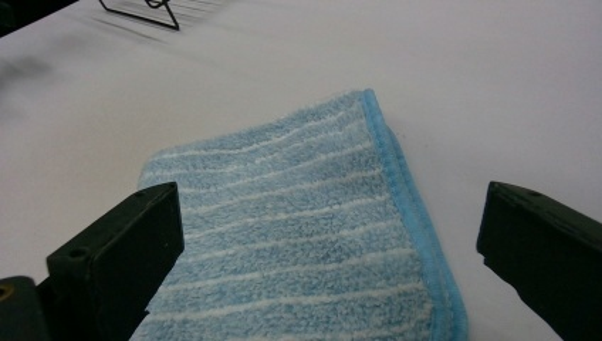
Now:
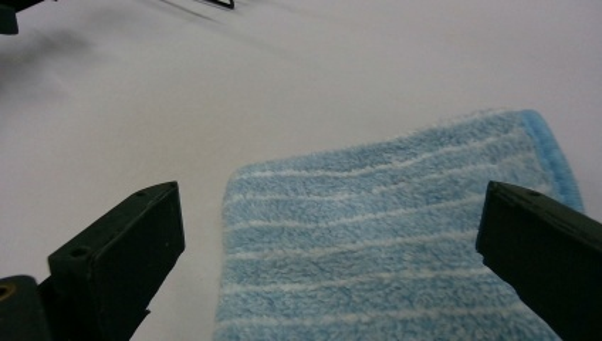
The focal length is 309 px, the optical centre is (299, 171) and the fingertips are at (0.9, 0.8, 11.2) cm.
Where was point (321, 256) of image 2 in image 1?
[206, 211]
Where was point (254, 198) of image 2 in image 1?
[162, 174]
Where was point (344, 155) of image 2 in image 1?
[236, 137]
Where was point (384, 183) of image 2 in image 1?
[263, 155]
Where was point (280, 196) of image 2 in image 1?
[182, 171]
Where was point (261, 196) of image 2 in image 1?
[168, 172]
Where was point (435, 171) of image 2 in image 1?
[298, 141]
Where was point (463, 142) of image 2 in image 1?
[322, 118]
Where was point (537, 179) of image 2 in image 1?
[363, 138]
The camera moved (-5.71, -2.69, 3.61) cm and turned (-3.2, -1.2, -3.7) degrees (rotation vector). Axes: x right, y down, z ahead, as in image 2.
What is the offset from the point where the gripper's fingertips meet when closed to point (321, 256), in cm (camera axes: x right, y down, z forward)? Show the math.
Same point in image 1: (206, 211)
Lens distortion: small
With the camera's turn undone = (206, 211) rotated by (3.2, 1.2, 3.7) degrees = (212, 188)
Parallax in x = 212 - 321 = -109 px
Pixels from centre = 212 - 299 = -87 px
Depth = (focal length * move right - pixels from centre * move ahead) / parallax = (309 * (-5.71) - (-87) * 3.61) / (-109) = (-1764.39 - (-314.07)) / (-109) = -1450.32 / (-109) = 13.3 cm
Right of the camera = (x - centre x) * depth / focal length = (321 - 299) * 13.3 / 309 = 0.9 cm
Down from the camera = (y - centre y) * depth / focal length = (256 - 171) * 13.3 / 309 = 3.7 cm
Offset = (right, down, depth) - fingertips = (0.9, 3.7, 13.3) - (0.9, 0.8, 11.2) = (0.0, 2.9, 2.1) cm
Between the fingers? no
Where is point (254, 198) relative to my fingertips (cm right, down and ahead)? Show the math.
Same point in image 1: (162, 174)
Lens distortion: small
With the camera's turn undone = (162, 174) rotated by (3.2, 1.2, 3.7) degrees = (170, 148)
Parallax in x = 170 - 254 = -84 px
Pixels from centre = 170 - 299 = -129 px
Depth = (focal length * move right - pixels from centre * move ahead) / parallax = (309 * (-5.71) - (-129) * 3.61) / (-84) = (-1764.39 - (-465.69)) / (-84) = -1298.7 / (-84) = 15.5 cm
Right of the camera = (x - centre x) * depth / focal length = (254 - 299) * 15.5 / 309 = -2.3 cm
Down from the camera = (y - centre y) * depth / focal length = (198 - 171) * 15.5 / 309 = 1.4 cm
Offset = (right, down, depth) - fingertips = (-2.3, 1.4, 15.5) - (0.9, 0.8, 11.2) = (-3.2, 0.6, 4.3) cm
Between the fingers? no
